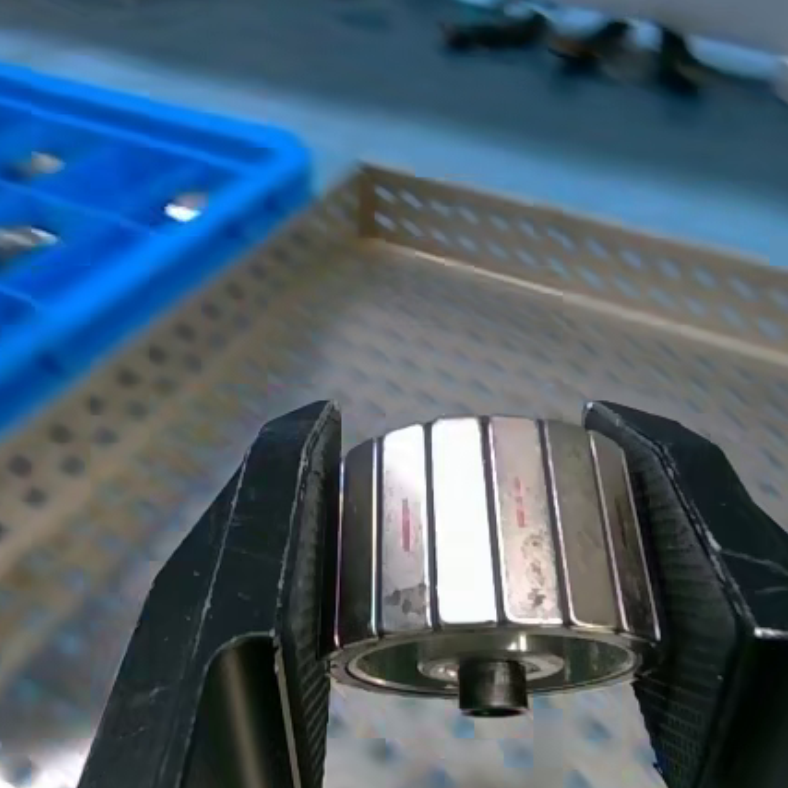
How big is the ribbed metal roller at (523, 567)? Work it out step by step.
Actual size ≈ 3.2 cm
Edge pixels: (334, 567), (644, 567)
Apparent size = 644 − 334 = 310 px
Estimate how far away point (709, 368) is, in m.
0.284
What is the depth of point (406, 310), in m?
0.318
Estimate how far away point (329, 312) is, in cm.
31.8
